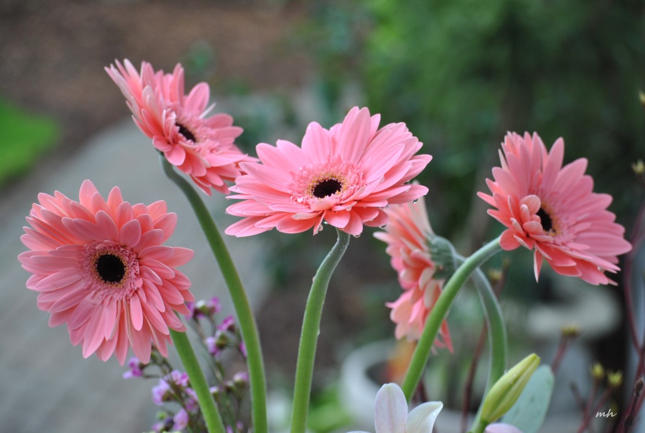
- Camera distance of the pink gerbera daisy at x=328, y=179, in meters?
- About 0.504 meters
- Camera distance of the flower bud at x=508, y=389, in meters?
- About 0.511 meters
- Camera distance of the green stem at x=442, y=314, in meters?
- About 0.521 meters
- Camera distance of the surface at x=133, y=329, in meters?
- About 0.484 meters
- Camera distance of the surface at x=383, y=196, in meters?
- About 0.469 meters
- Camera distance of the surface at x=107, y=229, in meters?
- About 0.478 meters
